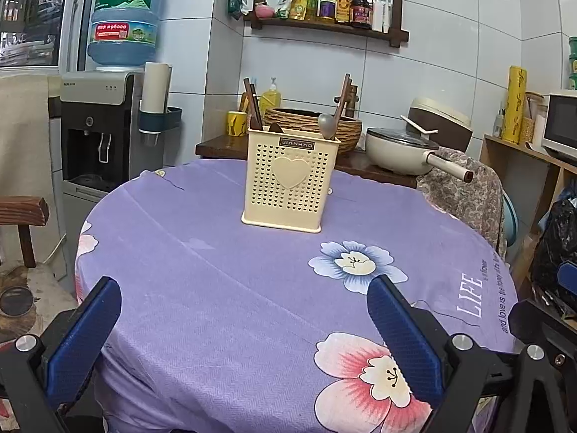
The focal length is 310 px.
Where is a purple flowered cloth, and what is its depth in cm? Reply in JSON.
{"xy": [244, 338], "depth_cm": 26.2}
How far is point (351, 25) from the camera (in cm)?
114.2
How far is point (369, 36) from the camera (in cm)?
119.0
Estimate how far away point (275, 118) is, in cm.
107.1
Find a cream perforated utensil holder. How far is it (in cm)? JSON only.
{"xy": [291, 166], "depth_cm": 46.2}
